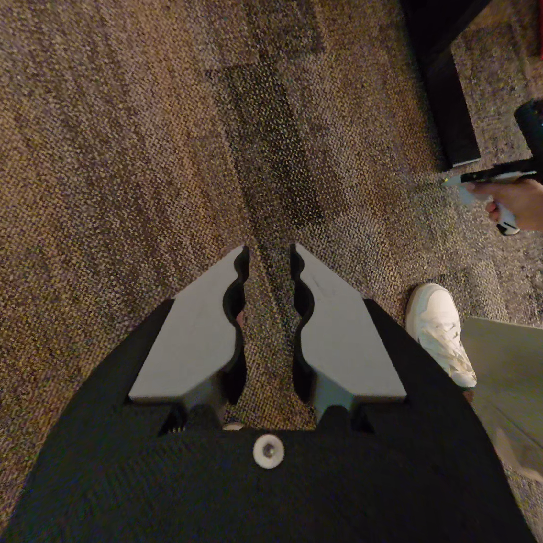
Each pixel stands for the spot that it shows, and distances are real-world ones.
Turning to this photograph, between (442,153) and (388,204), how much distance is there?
0.179 metres

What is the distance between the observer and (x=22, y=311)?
16.33 inches

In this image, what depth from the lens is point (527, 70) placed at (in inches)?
24.37

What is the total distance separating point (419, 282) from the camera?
0.546 meters

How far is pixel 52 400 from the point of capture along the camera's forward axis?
0.416 m

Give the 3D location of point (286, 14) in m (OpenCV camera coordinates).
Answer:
(0.030, -0.505, 0.518)

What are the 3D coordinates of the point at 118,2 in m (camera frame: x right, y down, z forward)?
(-0.265, -0.468, 0.462)

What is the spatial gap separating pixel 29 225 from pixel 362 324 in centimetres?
54.5

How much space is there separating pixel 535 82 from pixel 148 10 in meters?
0.861

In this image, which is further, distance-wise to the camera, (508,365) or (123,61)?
(123,61)

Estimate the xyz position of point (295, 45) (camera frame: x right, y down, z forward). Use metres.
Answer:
(0.047, -0.444, 0.518)

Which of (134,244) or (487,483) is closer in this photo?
(487,483)

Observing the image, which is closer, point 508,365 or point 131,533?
point 131,533

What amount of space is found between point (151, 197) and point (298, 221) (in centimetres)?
26.8

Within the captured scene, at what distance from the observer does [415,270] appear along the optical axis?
0.546 metres

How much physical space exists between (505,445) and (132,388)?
0.541 meters

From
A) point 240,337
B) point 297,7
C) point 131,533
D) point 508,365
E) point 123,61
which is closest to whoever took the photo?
point 131,533

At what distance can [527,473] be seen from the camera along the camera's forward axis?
1.135 ft

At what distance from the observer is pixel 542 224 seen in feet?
1.262

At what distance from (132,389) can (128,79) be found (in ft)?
1.892

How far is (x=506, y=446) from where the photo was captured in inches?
14.78

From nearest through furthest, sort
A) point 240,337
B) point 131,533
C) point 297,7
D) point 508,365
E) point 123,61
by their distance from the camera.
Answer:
point 131,533
point 240,337
point 508,365
point 123,61
point 297,7

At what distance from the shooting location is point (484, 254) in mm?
577
